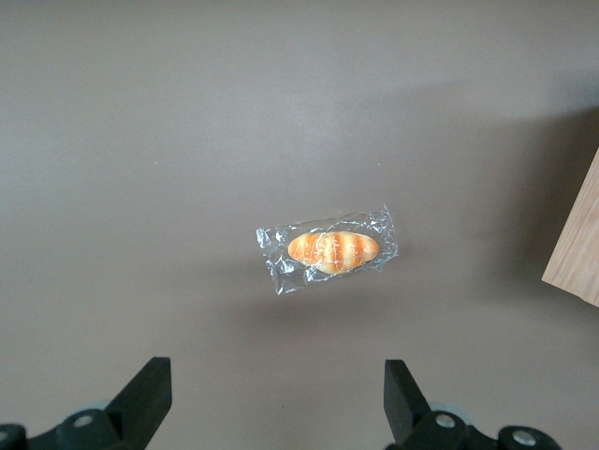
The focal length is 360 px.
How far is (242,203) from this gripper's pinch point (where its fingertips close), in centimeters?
39.6

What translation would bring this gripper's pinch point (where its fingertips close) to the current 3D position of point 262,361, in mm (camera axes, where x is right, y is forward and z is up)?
(-50, 405, -154)

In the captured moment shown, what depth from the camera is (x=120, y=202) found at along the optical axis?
543 mm

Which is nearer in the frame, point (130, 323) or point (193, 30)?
point (193, 30)

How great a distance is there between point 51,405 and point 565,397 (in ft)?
2.688

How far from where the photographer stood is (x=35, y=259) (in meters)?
0.554

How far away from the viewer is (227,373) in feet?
1.875

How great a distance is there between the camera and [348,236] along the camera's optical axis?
0.523 meters

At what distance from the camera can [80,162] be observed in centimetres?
53.5

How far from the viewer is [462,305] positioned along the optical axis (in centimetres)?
55.7

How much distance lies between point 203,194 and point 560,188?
532mm

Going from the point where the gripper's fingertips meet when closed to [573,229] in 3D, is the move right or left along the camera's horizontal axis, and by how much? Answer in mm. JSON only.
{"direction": "right", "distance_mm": 302}

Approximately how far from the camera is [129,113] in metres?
0.526

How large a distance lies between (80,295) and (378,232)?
467 millimetres

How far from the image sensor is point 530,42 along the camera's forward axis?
1.678 ft

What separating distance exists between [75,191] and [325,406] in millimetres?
508

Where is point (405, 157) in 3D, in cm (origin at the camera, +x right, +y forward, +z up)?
(15.2, 53.3, 10.7)

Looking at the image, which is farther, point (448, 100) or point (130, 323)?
point (130, 323)

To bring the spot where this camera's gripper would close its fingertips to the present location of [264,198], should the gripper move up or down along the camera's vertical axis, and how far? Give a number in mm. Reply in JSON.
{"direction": "up", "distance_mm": 99}

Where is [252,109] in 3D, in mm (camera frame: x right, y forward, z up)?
(-72, 525, 175)

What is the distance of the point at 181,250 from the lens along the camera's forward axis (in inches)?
21.66

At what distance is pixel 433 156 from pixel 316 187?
0.178m

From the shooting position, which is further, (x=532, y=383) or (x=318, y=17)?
(x=532, y=383)

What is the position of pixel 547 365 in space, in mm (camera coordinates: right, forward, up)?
(385, 567, -212)

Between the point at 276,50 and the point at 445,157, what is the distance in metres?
0.290
